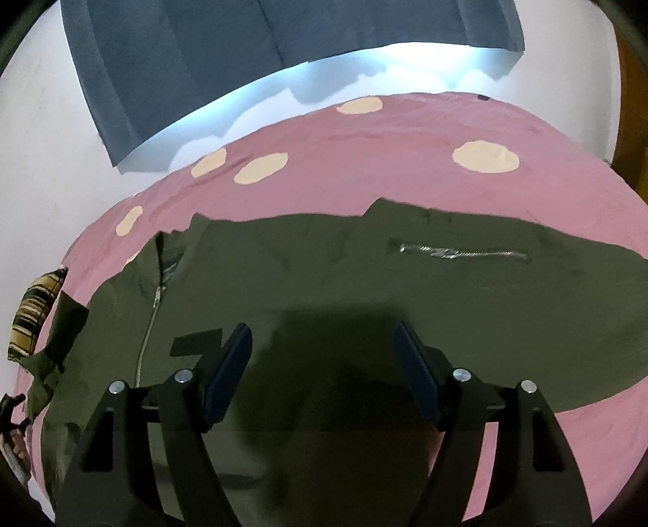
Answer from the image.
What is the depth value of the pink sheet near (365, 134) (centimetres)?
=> Somewhere near 40.7 centimetres.
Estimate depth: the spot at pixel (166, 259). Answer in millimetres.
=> Looks like 328 millimetres.
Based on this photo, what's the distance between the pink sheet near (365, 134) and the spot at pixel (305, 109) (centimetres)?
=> Best guess: 41.3 centimetres.
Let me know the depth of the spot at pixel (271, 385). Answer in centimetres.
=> 16.3 centimetres from the camera.
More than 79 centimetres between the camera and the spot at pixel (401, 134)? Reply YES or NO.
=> NO
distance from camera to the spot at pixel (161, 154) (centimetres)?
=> It's 73.2 centimetres away.
